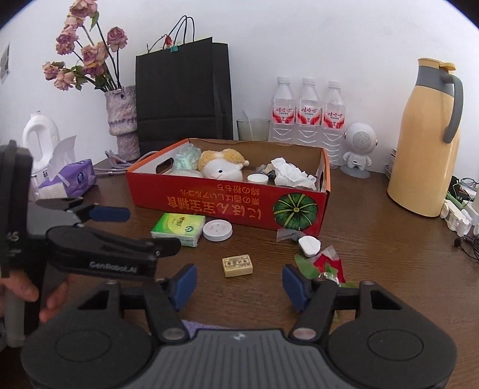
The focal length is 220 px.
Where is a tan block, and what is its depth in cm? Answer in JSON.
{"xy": [237, 265], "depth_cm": 24.0}
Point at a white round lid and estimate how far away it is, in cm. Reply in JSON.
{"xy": [218, 229], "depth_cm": 29.9}
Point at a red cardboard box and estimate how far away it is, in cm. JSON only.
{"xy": [210, 203], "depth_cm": 31.8}
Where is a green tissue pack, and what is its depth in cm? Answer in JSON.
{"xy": [180, 229], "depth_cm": 28.5}
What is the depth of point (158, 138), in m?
0.552
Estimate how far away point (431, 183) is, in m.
0.297
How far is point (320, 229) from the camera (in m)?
0.288
